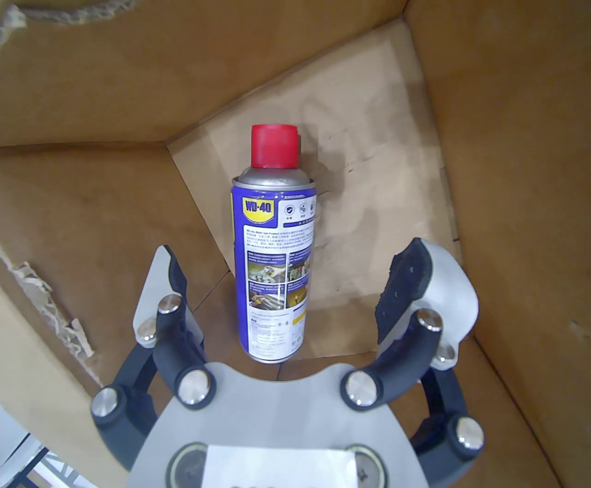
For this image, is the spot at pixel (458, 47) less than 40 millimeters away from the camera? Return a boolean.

False

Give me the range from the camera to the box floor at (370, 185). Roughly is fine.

Approximately 184 millimeters.

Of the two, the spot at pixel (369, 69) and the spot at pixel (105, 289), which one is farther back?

The spot at pixel (369, 69).

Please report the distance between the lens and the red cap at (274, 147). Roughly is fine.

Approximately 145 millimeters.

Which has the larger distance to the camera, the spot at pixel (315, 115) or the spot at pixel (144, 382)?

The spot at pixel (315, 115).

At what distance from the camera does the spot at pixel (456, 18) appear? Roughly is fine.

Approximately 89 millimeters.

